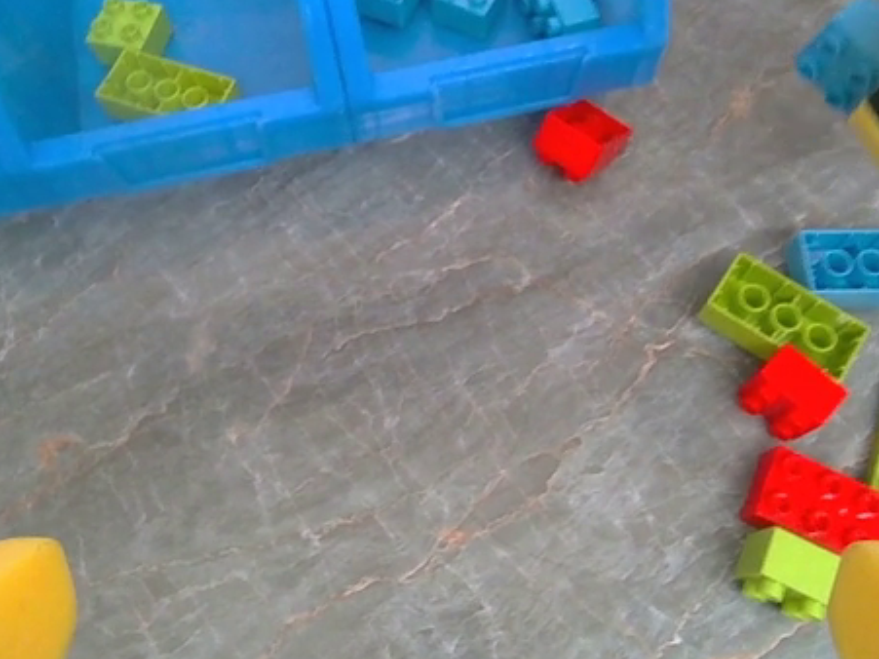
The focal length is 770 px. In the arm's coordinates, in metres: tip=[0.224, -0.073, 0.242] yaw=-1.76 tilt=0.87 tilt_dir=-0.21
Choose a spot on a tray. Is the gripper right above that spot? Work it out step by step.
Tray: at (470, 86)
Spot straight below the gripper: (443, 618)
Gap right in the picture ~ 0.013 m
Gap up in the picture ~ 0.225 m
Picture right, in the arm's axes = (cos(yaw), sin(yaw)) = (cos(-1.76), sin(-1.76)) = (-0.188, -0.982)
Picture up, in the arm's axes = (-sin(yaw), cos(yaw)) = (0.982, -0.188)
Move = gap right * picture right + gap up * picture up = 0.013 * (-0.188, -0.982) + 0.225 * (0.982, -0.188) = (0.219, -0.055) m
New position = tip + move = (0.224, -0.073) + (0.219, -0.055) = (0.443, -0.128) m
Distance to move = sqrt(0.219**2 + (-0.055)**2) = 0.226 m
Lined up (within 0.02 m)? 0.226 >= 0.02, so no
